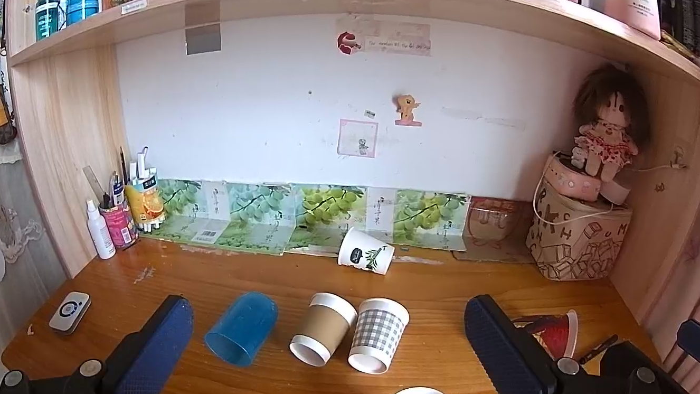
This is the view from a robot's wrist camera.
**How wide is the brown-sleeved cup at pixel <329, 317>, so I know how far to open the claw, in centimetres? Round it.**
approximately 6 centimetres

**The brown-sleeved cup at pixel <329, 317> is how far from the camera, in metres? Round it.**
approximately 0.40 metres

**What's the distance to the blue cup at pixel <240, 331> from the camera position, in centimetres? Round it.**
approximately 38 centimetres

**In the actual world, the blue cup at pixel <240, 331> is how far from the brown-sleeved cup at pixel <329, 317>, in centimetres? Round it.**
approximately 11 centimetres

